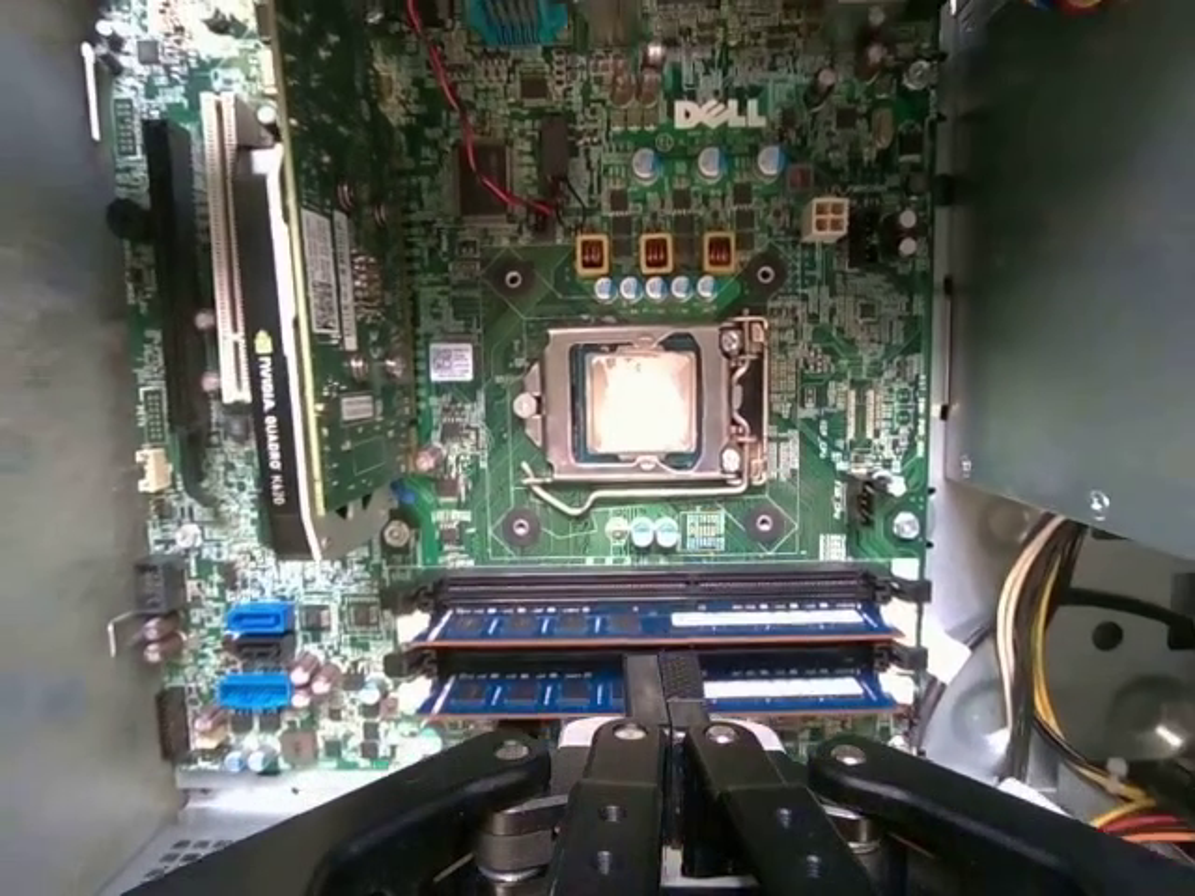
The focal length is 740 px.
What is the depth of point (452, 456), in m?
0.227
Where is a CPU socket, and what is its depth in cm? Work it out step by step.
Pixel: (654, 402)
Endpoints: (514, 404), (766, 404)
Apparent size = 766 − 514 = 252 px
Actual size ≈ 7.5 cm
Depth = focal length × actual size ÷ apparent size = 740 × 7.5 ÷ 252 = 22.0 cm
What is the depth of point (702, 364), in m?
0.217
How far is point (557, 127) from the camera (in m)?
0.212
